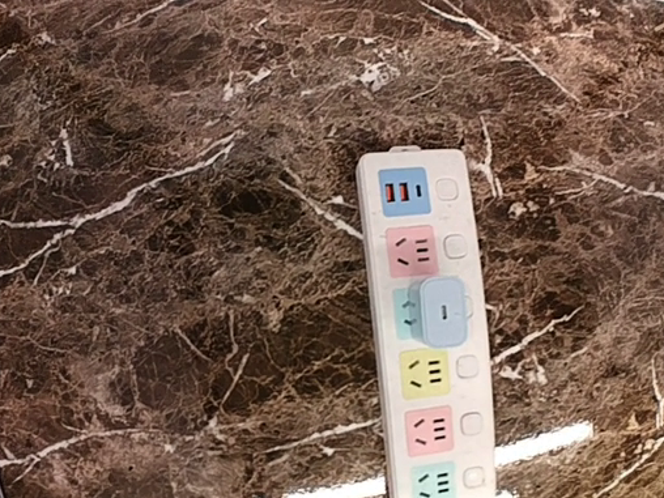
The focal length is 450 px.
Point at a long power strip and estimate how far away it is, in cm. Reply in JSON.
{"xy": [416, 204], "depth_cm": 30.4}
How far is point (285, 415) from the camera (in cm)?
32.7
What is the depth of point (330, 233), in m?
0.331
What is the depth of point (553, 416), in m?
0.338
